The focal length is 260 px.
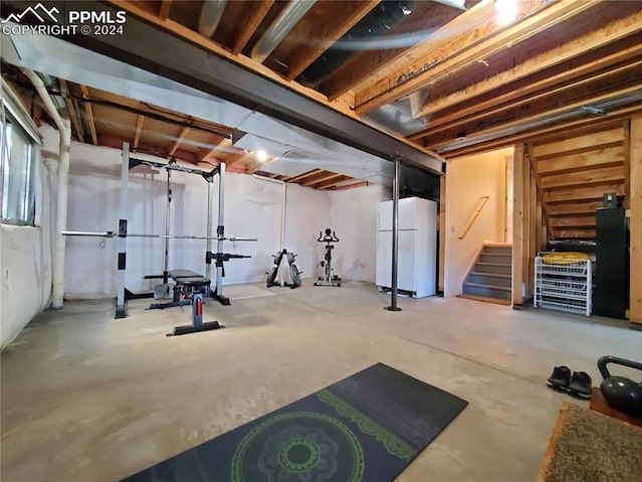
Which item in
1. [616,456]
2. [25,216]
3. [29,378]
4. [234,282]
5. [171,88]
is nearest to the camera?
[616,456]

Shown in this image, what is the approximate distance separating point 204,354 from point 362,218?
5.37 metres

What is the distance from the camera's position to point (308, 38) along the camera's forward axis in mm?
2205

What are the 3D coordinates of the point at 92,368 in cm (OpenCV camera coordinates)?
(-167, 93, 192)

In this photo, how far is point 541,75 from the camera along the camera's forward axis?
267 centimetres

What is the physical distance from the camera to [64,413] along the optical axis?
1.43m

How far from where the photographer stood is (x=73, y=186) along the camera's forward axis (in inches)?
162

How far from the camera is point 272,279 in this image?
18.8 feet

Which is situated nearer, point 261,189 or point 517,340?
point 517,340

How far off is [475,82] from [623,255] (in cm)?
322

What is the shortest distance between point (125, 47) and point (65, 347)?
96.3 inches

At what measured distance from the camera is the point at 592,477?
932mm

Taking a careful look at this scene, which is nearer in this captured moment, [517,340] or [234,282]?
[517,340]

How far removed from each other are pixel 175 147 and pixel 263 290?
305 centimetres

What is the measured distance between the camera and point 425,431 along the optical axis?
4.40 feet

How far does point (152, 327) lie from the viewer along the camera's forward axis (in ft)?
9.31

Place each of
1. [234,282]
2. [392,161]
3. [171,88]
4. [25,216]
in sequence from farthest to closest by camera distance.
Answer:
[234,282] → [392,161] → [25,216] → [171,88]

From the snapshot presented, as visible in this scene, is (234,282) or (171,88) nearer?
(171,88)

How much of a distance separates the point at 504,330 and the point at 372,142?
9.17 ft

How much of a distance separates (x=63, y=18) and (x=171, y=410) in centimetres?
249

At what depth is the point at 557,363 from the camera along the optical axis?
7.07 ft

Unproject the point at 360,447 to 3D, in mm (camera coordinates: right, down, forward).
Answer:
(183, 961, 1221)

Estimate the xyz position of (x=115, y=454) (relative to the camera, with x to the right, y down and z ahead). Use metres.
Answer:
(-0.91, 0.94, 1.16)
